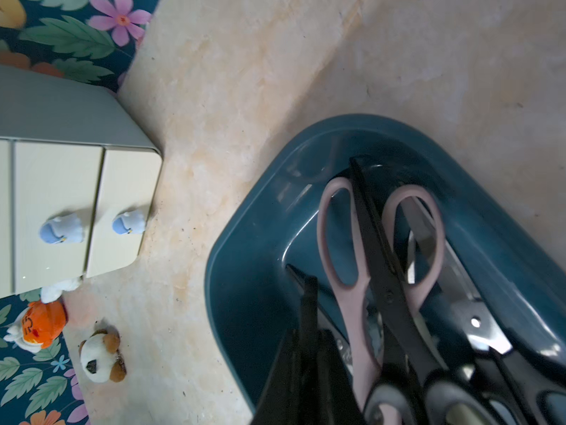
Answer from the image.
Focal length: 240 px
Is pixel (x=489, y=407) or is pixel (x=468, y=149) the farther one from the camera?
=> Pixel (x=468, y=149)
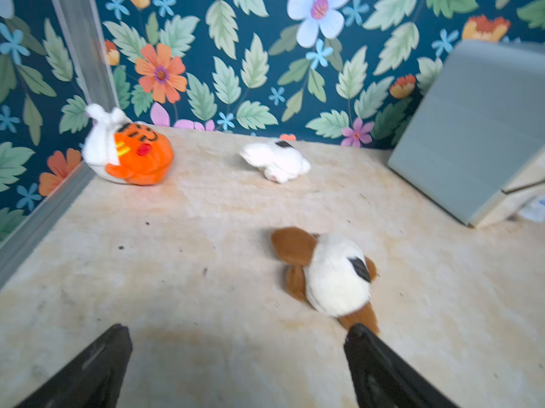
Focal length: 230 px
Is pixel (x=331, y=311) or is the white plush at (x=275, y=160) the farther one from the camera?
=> The white plush at (x=275, y=160)
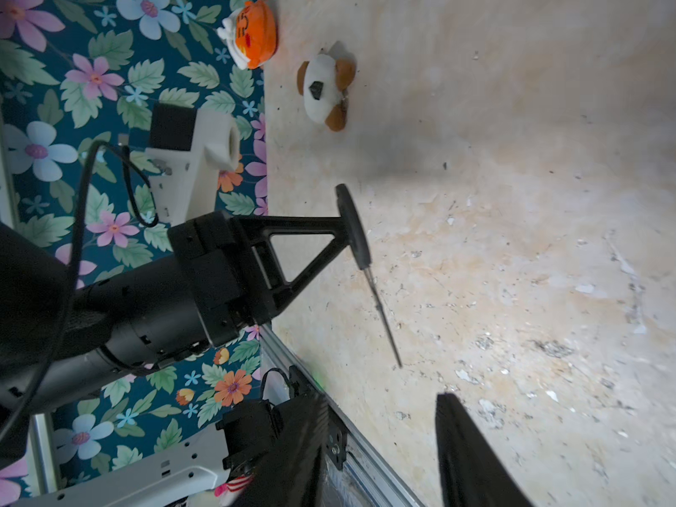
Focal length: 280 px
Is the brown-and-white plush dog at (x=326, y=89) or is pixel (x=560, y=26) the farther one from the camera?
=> The brown-and-white plush dog at (x=326, y=89)
